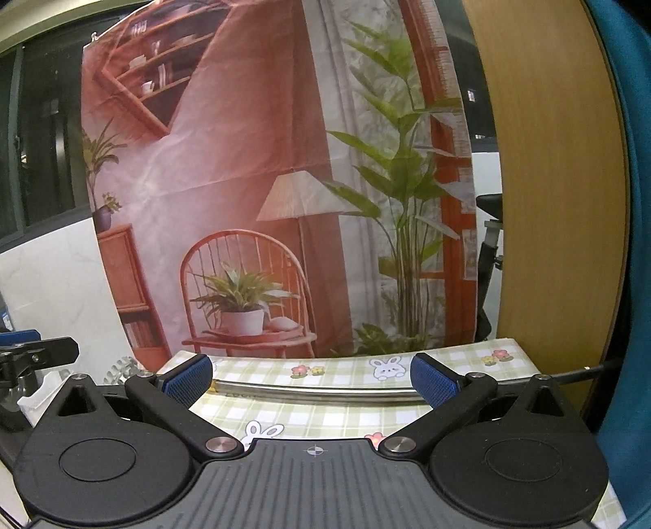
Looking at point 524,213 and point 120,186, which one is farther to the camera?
point 120,186

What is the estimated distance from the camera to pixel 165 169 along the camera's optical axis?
808 millimetres

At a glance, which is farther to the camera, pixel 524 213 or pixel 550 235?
pixel 524 213

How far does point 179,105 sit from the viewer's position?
73.5cm

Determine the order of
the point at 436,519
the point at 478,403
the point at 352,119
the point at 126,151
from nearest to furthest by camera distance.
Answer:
1. the point at 436,519
2. the point at 478,403
3. the point at 352,119
4. the point at 126,151

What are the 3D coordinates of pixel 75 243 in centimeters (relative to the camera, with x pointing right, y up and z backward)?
(-116.7, 20.4, -115.8)

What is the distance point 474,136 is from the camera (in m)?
1.126

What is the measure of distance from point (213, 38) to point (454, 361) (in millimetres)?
1092

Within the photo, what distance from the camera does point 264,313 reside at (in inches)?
36.51

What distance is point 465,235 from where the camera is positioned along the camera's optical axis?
0.770 metres

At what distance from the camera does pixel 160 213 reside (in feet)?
2.802

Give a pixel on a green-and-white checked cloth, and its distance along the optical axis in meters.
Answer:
(326,419), 0.528 meters

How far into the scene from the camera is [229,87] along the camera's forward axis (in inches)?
27.85

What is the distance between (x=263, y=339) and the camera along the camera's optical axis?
0.958 metres

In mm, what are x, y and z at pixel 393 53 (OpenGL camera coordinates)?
(219, 626, -628)

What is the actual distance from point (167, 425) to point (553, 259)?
27.52 inches

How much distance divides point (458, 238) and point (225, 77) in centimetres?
80.6

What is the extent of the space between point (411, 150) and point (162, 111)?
29.33 inches
